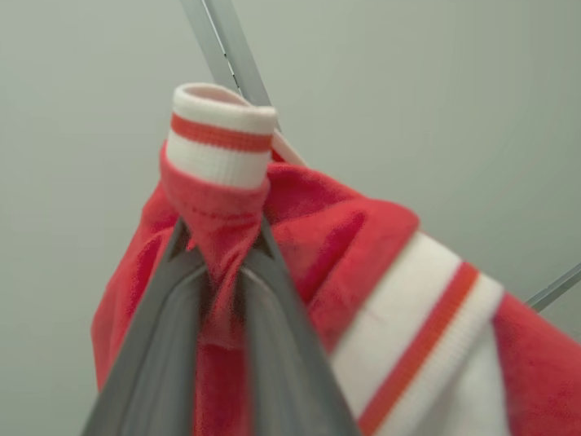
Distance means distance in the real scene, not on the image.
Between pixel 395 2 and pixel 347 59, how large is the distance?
0.13 metres

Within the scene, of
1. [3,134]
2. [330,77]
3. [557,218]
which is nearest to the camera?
[3,134]

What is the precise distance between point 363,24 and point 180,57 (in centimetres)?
31.7

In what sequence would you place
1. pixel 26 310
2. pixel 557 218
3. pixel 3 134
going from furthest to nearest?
pixel 557 218, pixel 26 310, pixel 3 134

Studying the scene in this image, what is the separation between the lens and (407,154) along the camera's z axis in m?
0.76

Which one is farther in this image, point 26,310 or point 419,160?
point 419,160

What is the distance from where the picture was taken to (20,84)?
44.5cm

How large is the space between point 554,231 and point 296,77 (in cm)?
66.8

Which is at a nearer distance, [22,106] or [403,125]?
[22,106]

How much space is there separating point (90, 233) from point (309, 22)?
0.47m

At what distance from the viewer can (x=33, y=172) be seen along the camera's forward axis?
48.1 cm

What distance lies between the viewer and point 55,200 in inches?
19.84

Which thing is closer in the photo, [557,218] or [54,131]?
[54,131]

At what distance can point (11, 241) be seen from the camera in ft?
1.62

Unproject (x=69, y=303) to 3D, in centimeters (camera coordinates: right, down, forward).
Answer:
(-32.4, 13.0, 55.3)

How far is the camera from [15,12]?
420 mm

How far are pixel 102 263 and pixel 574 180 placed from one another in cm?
95.0

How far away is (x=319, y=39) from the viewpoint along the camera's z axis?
63.4 centimetres

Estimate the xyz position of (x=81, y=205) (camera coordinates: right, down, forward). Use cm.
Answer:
(-29.3, -1.5, 52.2)

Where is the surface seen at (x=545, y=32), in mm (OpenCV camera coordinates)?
(484, -357, 818)

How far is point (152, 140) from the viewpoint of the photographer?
539 mm

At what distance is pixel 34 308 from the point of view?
0.53 meters

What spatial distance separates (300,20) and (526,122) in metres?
0.51
